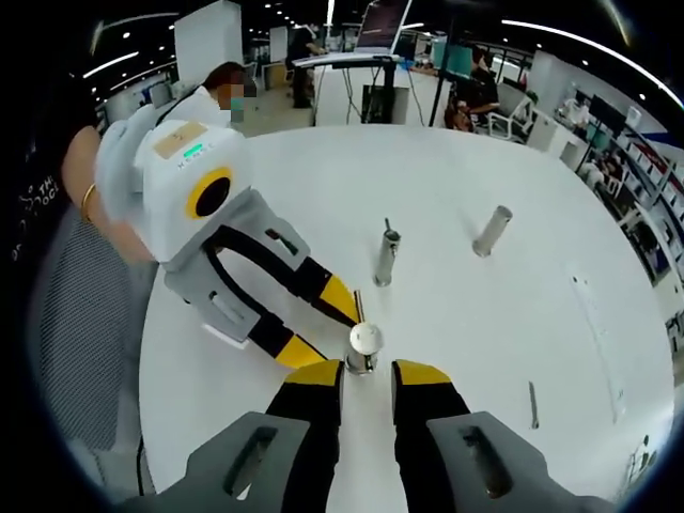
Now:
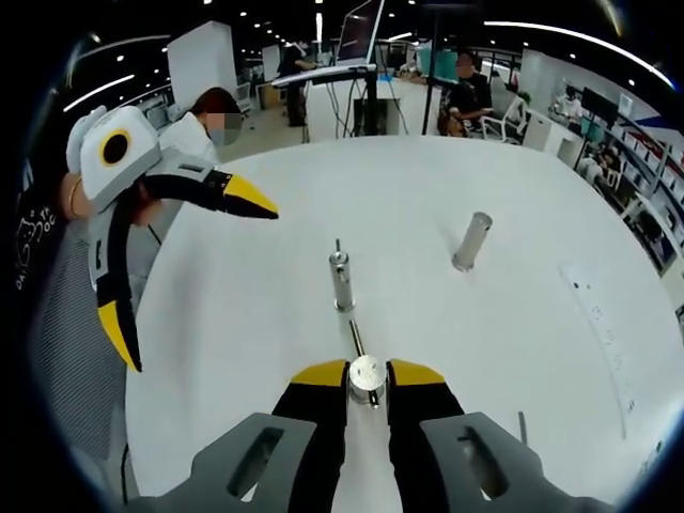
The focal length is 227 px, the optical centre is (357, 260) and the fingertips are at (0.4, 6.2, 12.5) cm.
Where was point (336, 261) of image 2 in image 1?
[389, 237]
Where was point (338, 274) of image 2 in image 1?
[390, 249]
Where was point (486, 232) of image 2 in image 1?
[506, 224]
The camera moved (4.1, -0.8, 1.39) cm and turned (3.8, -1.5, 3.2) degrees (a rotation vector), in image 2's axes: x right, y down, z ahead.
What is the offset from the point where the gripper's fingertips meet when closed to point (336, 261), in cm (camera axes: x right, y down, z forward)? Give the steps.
Same point in image 1: (389, 237)
Lens distortion: small
Corrected for the turn = (389, 237) rotated by (-3.8, 1.5, -3.2) degrees = (394, 250)
Disparity in x = 394 − 336 = 58 px
Pixels from centre = 394 − 357 = 37 px
Depth = (focal length × move right − pixels from centre × move ahead) / disparity = (227 × 4.1 − 37 × 1.39) / 58 = (930.7 − 51.43) / 58 = 879.27 / 58 = 15.2 cm
Right of the camera = (x − centre x) × depth / focal length = (336 − 357) × 15.2 / 227 = -1.4 cm
Down from the camera = (y − centre y) × depth / focal length = (261 − 260) × 15.2 / 227 = 0.1 cm
Offset = (right, down, depth) − fingertips = (-1.4, 0.1, 15.2) − (0.4, 6.2, 12.5) = (-1.8, -6.1, 2.7) cm
Would closing now pinch that exact spot? no
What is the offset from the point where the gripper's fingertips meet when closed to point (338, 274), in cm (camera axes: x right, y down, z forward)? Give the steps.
Same point in image 1: (390, 249)
Lens distortion: small
Corrected for the turn = (390, 249) rotated by (-3.8, 1.5, -3.2) degrees = (396, 262)
Disparity in x = 396 − 338 = 58 px
Pixels from centre = 396 − 357 = 39 px
Depth = (focal length × move right − pixels from centre × move ahead) / disparity = (227 × 4.1 − 39 × 1.39) / 58 = (930.7 − 54.21) / 58 = 876.49 / 58 = 15.1 cm
Right of the camera = (x − centre x) × depth / focal length = (338 − 357) × 15.1 / 227 = -1.3 cm
Down from the camera = (y − centre y) × depth / focal length = (274 − 260) × 15.1 / 227 = 0.9 cm
Offset = (right, down, depth) − fingertips = (-1.3, 0.9, 15.1) − (0.4, 6.2, 12.5) = (-1.7, -5.3, 2.6) cm
Would closing now pinch that exact spot? no
